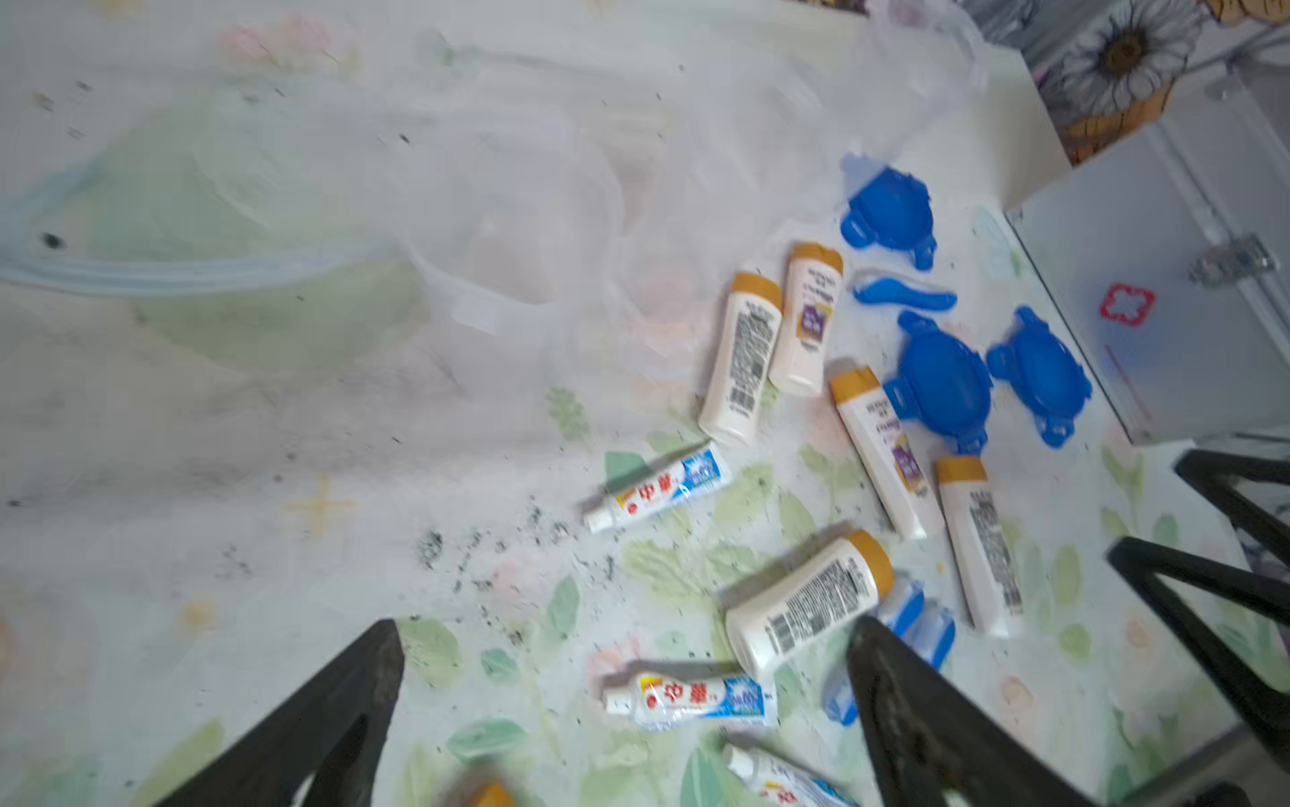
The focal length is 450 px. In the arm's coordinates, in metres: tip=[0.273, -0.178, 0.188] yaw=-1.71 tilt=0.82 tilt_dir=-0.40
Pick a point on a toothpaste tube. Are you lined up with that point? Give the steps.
Toothpaste tube: pixel (696, 475)
Where the gripper would land if lowered vertically: (548, 584)
Offset right in the picture ~ 0.091 m
Offset up in the picture ~ 0.060 m
Picture right, in the arm's axes = (cos(yaw), sin(yaw)) = (cos(-1.71), sin(-1.71)) = (-0.139, -0.990)
Picture up, in the arm's axes = (-sin(yaw), cos(yaw)) = (0.990, -0.139)
Move = offset right * picture right + offset up * picture up = 0.091 * (-0.139, -0.990) + 0.060 * (0.990, -0.139) = (0.047, -0.098) m
New position = tip + move = (0.273, -0.178) + (0.047, -0.098) = (0.320, -0.276) m
Distance to move = sqrt(0.047**2 + (-0.098)**2) = 0.109 m
Lined up (within 0.02 m)? 0.109 >= 0.02, so no
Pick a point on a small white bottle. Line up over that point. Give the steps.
Small white bottle: pixel (987, 569)
Where the gripper would land if lowered vertically: (548, 584)
Offset right in the picture ~ 0.308 m
Offset up in the picture ~ 0.003 m
Picture right, in the arm's axes = (cos(yaw), sin(yaw)) = (cos(-1.71), sin(-1.71)) = (-0.139, -0.990)
Picture up, in the arm's axes = (-sin(yaw), cos(yaw)) = (0.990, -0.139)
Move = offset right * picture right + offset up * picture up = 0.308 * (-0.139, -0.990) + 0.003 * (0.990, -0.139) = (-0.040, -0.305) m
New position = tip + move = (0.273, -0.178) + (-0.040, -0.305) = (0.233, -0.483) m
Distance to move = sqrt((-0.040)**2 + (-0.305)**2) = 0.308 m
Already lined up (within 0.02 m)? 0.308 >= 0.02, so no
